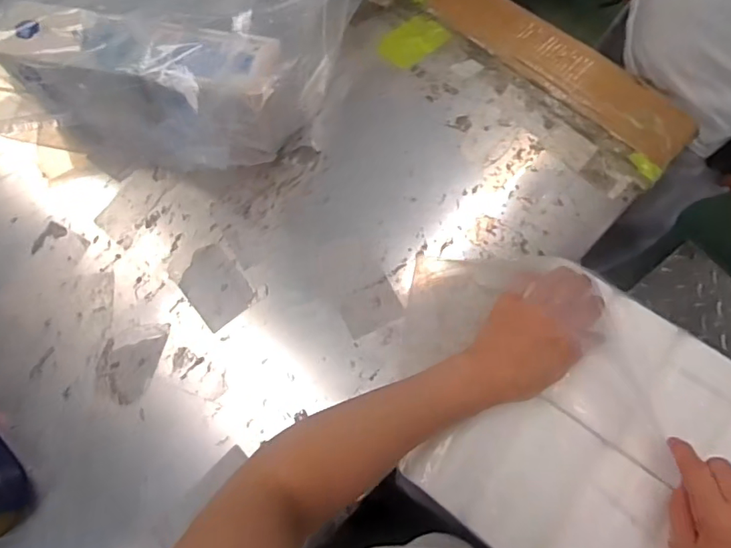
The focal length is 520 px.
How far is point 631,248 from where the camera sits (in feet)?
3.654

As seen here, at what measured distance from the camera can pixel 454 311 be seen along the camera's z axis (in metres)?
0.650

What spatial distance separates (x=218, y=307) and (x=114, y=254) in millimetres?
161

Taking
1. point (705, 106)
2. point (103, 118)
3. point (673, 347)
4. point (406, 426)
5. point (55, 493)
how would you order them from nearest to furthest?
point (406, 426), point (673, 347), point (55, 493), point (103, 118), point (705, 106)

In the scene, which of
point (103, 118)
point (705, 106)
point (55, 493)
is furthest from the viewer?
point (705, 106)

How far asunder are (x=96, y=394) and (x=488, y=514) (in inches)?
17.63

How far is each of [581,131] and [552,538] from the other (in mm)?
528

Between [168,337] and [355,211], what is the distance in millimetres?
287

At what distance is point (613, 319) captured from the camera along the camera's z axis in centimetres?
48.1

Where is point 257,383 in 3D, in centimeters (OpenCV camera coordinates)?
(-13.0, 12.8, 61.9)

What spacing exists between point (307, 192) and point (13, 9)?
1.482 ft

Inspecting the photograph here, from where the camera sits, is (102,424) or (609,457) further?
(102,424)

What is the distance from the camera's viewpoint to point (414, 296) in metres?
0.660

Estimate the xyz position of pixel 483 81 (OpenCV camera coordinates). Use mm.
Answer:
(174, -286, 764)

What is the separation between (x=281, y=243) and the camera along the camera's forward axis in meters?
0.681

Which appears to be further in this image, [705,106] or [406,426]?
[705,106]

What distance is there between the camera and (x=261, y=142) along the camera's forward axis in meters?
0.660

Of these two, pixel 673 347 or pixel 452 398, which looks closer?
pixel 452 398

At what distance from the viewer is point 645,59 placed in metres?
0.766

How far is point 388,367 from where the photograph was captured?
633 mm

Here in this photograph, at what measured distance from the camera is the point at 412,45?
790mm

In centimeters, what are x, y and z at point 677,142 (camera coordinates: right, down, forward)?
(43.0, -18.4, 73.9)

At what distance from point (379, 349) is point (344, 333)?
4.7 cm
